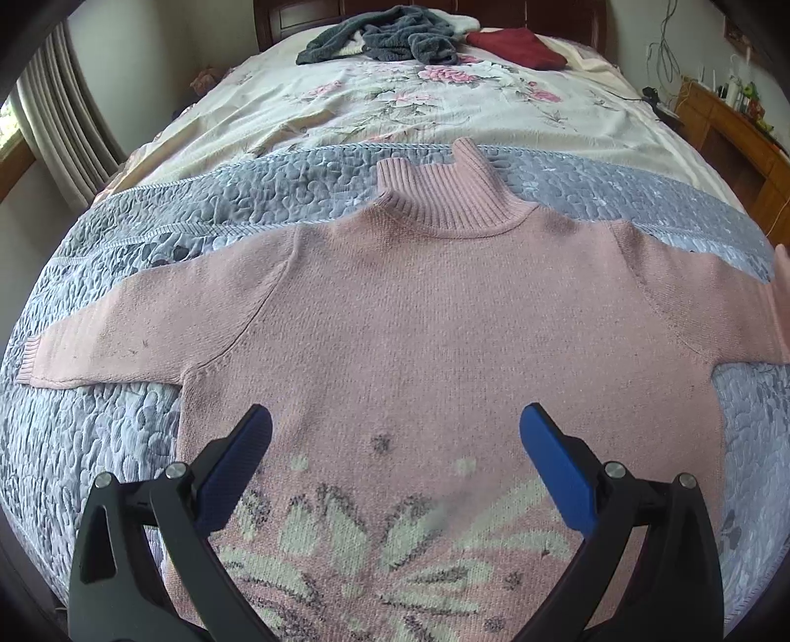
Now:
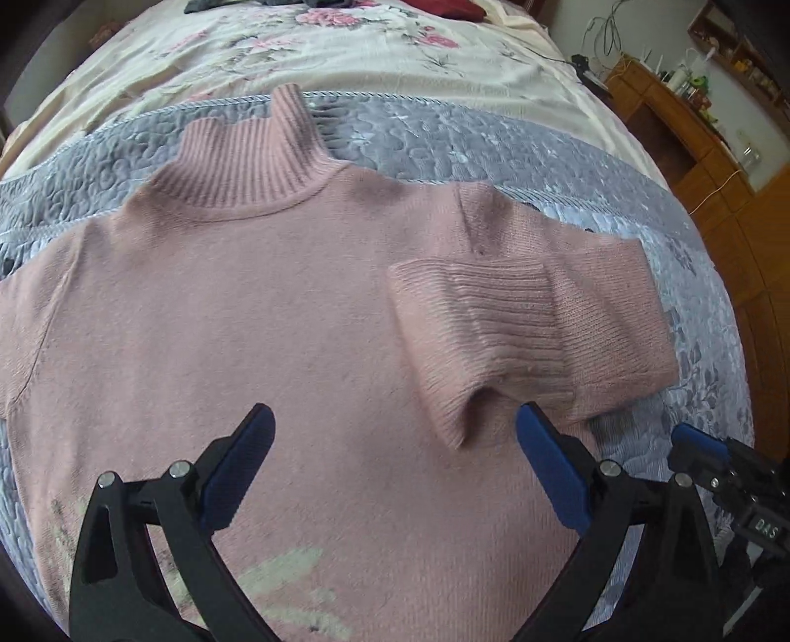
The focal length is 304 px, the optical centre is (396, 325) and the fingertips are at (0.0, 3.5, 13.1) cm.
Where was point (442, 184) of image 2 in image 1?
[596, 222]
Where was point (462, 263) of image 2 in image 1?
[625, 276]
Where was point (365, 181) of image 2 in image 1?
[551, 218]
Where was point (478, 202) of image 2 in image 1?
[624, 234]
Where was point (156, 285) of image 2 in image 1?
[397, 280]
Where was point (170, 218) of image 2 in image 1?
[403, 230]
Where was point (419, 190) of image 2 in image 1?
[584, 226]
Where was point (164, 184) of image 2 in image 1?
[396, 203]
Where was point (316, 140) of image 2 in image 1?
[503, 185]
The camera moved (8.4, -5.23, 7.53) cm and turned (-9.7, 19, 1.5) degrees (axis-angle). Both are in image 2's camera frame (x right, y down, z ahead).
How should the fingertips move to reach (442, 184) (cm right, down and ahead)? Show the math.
Match in image 1: (596, 222)
Lens distortion: too large to triangulate
Depth ≈ 22.0 cm
Right of the camera ≈ 3.6 cm
Down from the camera ≈ -11.1 cm
Offset = (right, down, depth) − fingertips = (3.6, -11.1, 22.0) − (0.0, 3.5, 13.1) = (3.6, -14.6, 8.9) cm
Between the fingers? no
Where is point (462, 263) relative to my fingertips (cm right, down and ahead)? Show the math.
Match in image 1: (625, 276)
Lens distortion: too large to triangulate
Depth ≈ 18.6 cm
Right of the camera ≈ 4.2 cm
Down from the camera ≈ -3.9 cm
Offset = (right, down, depth) − fingertips = (4.2, -3.9, 18.6) − (0.0, 3.5, 13.1) = (4.2, -7.4, 5.5) cm
Between the fingers? no
